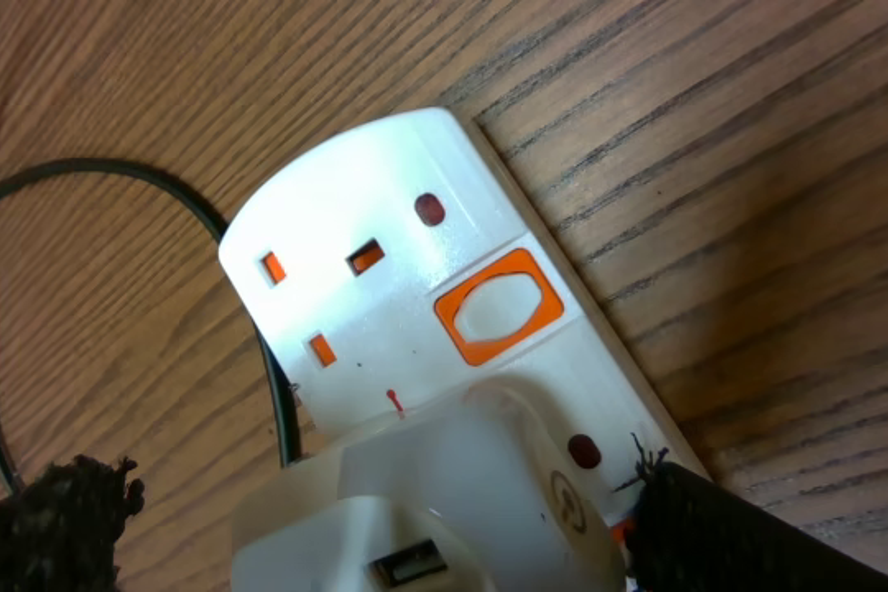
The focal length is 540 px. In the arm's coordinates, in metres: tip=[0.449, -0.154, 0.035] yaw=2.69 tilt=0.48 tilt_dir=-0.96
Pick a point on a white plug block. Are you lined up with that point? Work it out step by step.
White plug block: pixel (423, 492)
Going straight down, the gripper lands at: (383, 489)
Error right in the picture ≈ 0.011 m
Error up in the picture ≈ 0.009 m
Picture right, in the arm's axes = (cos(yaw), sin(yaw)) = (cos(2.69), sin(2.69)) = (-0.900, 0.436)
Picture up, in the arm's axes = (-sin(yaw), cos(yaw)) = (-0.436, -0.900)
Move = error right * picture right + error up * picture up = 0.011 * (-0.900, 0.436) + 0.009 * (-0.436, -0.900) = (-0.014, -0.003) m
Goal = tip + move = (0.449, -0.154) + (-0.014, -0.003) = (0.435, -0.157) m
Distance to move = sqrt((-0.014)^2 + (-0.003)^2) = 0.014 m
Lined up (within 0.02 m)? 0.014 < 0.02, so yes
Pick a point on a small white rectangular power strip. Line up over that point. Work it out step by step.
Small white rectangular power strip: pixel (408, 282)
Going straight down, the gripper lands at: (383, 489)
Error right in the picture ≈ -0.005 m, ignoring height (the point only appears right of the landing spot because of the viewpoint)
Error up in the picture ≈ 0.034 m
Picture right, in the arm's axes = (cos(yaw), sin(yaw)) = (cos(2.69), sin(2.69)) = (-0.900, 0.436)
Picture up, in the arm's axes = (-sin(yaw), cos(yaw)) = (-0.436, -0.900)
Move = error right * picture right + error up * picture up = -0.005 * (-0.900, 0.436) + 0.034 * (-0.436, -0.900) = (-0.010, -0.033) m
Goal = tip + move = (0.449, -0.154) + (-0.010, -0.033) = (0.439, -0.187) m
Distance to move = sqrt((-0.010)^2 + (-0.033)^2) = 0.034 m
Lined up to begin with (within 0.02 m)? 0.034 >= 0.02, so no
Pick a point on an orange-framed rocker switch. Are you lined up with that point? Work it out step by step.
Orange-framed rocker switch: pixel (490, 305)
Going straight down, the gripper lands at: (383, 489)
Error right in the picture ≈ 0.012 m
Error up in the picture ≈ 0.031 m
Picture right, in the arm's axes = (cos(yaw), sin(yaw)) = (cos(2.69), sin(2.69)) = (-0.900, 0.436)
Picture up, in the arm's axes = (-sin(yaw), cos(yaw)) = (-0.436, -0.900)
Move = error right * picture right + error up * picture up = 0.012 * (-0.900, 0.436) + 0.031 * (-0.436, -0.900) = (-0.024, -0.023) m
Goal = tip + move = (0.449, -0.154) + (-0.024, -0.023) = (0.425, -0.177) m
Distance to move = sqrt((-0.024)^2 + (-0.023)^2) = 0.033 m
Lined up (within 0.02 m)? 0.033 >= 0.02, so no
